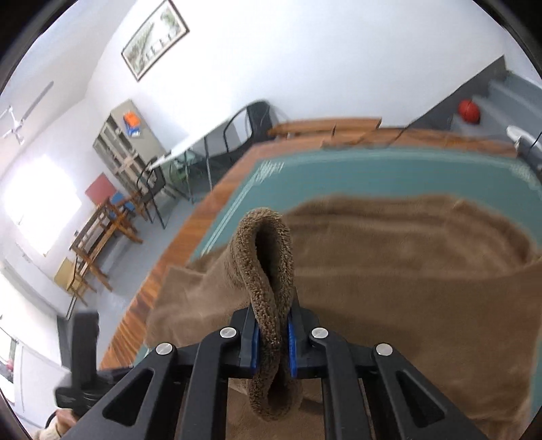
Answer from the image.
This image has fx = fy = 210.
### Between pixel [180, 138] and pixel [386, 139], which is at greater depth?
pixel [180, 138]

### Figure out the depth difference between pixel [128, 91] and the closer pixel [371, 99]
0.50 meters

### How much more distant than pixel [201, 264] is pixel [214, 84]?
1.39 meters

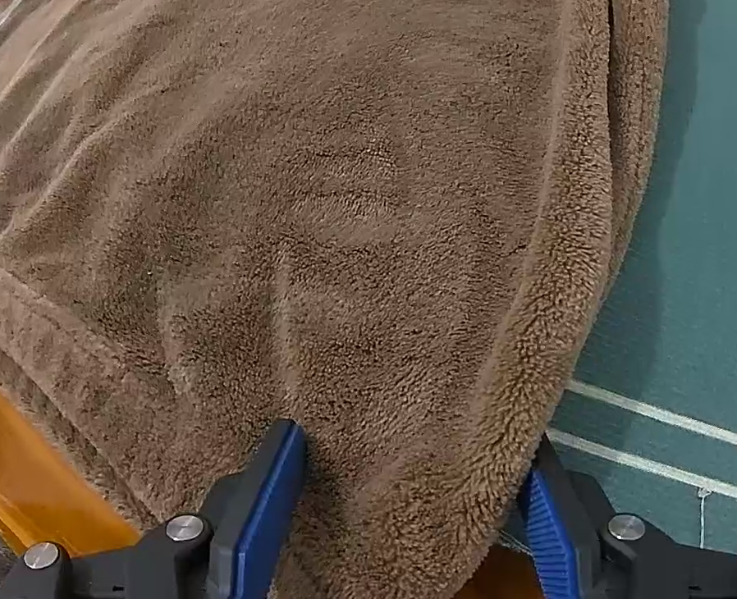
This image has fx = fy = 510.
### Between pixel [490, 432] and pixel [356, 52], which is at greater depth?
pixel [356, 52]

### How much more distant than pixel [283, 263] is pixel [71, 134]?
0.05 meters

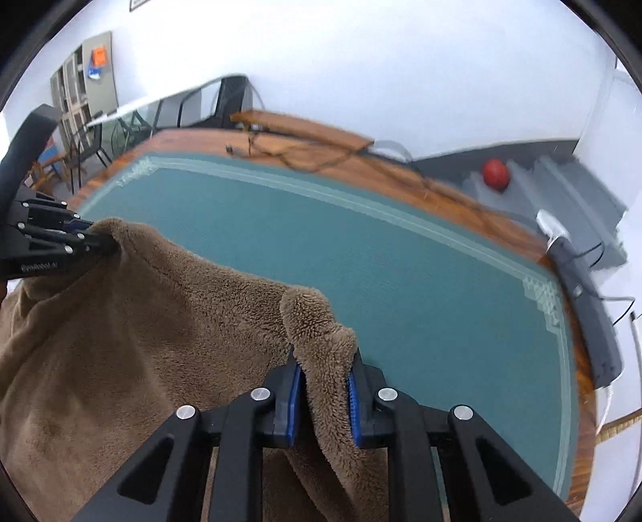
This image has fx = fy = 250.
### Between pixel [412, 386] and pixel [240, 239], which is at greater depth?
pixel [240, 239]

### How much more distant than pixel [371, 386] is pixel [381, 354]?
0.10 meters

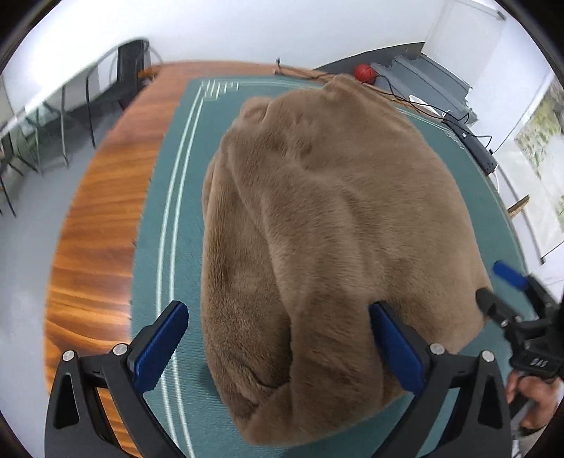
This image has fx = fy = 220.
### Between pixel [161, 155] and pixel [380, 234], which is at greater depth?
pixel [161, 155]

